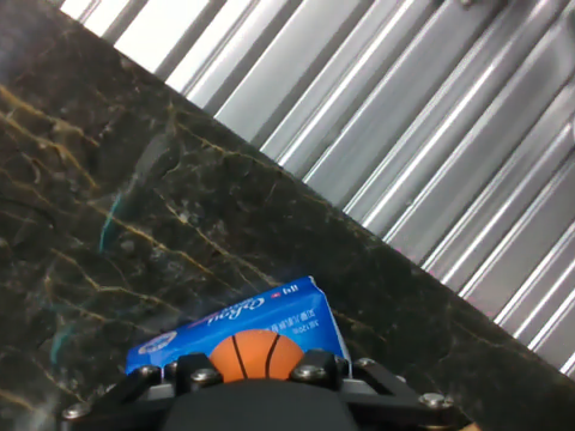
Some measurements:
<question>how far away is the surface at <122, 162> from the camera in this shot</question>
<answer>The camera is 36.6 cm from the surface at <122, 162>.</answer>
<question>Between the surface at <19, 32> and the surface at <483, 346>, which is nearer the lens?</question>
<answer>the surface at <19, 32></answer>
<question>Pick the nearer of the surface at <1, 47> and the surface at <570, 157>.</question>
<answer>The surface at <1, 47>, by the look of it.</answer>
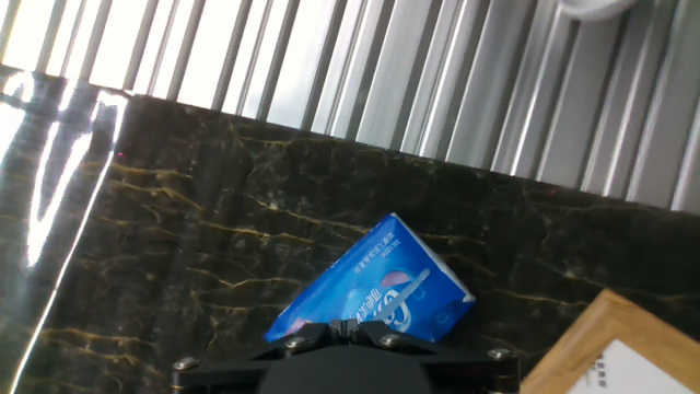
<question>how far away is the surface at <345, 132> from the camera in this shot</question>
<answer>The camera is 42.8 cm from the surface at <345, 132>.</answer>
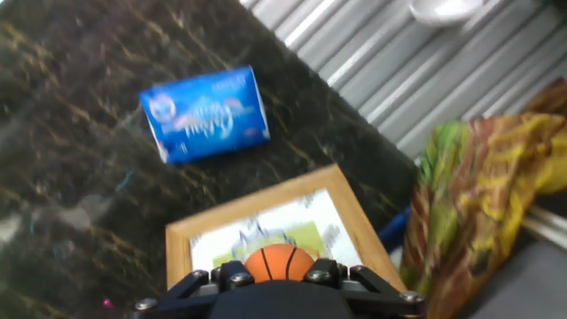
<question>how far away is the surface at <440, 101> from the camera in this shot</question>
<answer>The camera is 57.4 cm from the surface at <440, 101>.</answer>
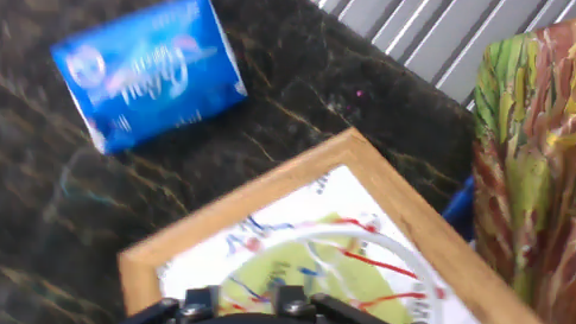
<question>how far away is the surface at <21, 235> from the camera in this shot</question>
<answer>The camera is 50.5 cm from the surface at <21, 235>.</answer>
